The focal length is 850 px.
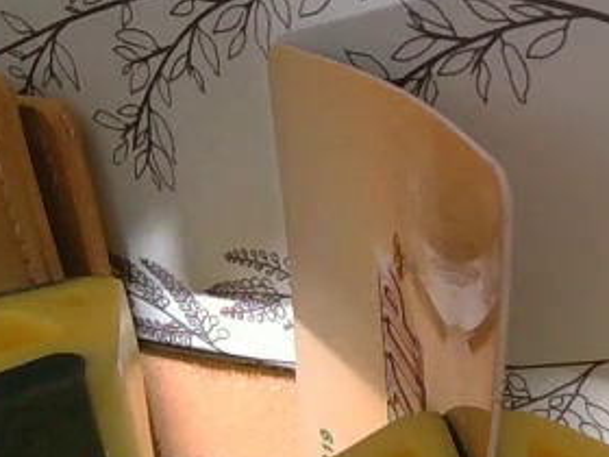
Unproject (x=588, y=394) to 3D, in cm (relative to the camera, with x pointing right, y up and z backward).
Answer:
(3.6, -2.1, -10.5)

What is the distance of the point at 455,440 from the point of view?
0.281 feet

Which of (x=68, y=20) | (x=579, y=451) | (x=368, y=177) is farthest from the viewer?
(x=68, y=20)

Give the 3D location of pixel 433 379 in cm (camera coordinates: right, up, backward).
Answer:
(1.5, -1.8, -10.1)

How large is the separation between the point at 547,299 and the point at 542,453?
1.02 inches

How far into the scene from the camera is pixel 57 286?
0.404 ft

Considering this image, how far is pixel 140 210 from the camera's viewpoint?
0.432ft

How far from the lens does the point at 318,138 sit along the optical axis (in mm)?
107

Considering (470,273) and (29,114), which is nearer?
(470,273)

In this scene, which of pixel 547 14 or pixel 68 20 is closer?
pixel 547 14

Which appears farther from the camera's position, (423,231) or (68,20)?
(68,20)

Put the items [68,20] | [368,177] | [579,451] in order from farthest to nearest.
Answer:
1. [68,20]
2. [368,177]
3. [579,451]

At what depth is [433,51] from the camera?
0.10 metres

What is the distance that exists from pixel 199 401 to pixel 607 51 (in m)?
0.09

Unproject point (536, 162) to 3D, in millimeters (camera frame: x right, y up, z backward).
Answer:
(27, 7, -95)

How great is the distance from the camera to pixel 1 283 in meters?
0.14

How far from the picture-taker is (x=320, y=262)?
116 mm

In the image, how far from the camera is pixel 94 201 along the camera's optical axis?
0.437ft

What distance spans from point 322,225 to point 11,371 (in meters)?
0.04

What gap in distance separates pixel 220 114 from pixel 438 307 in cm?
4.0

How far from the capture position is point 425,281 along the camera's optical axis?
0.10m

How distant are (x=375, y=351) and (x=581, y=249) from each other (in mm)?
31

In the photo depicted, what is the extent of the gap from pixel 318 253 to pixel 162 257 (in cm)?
2.9
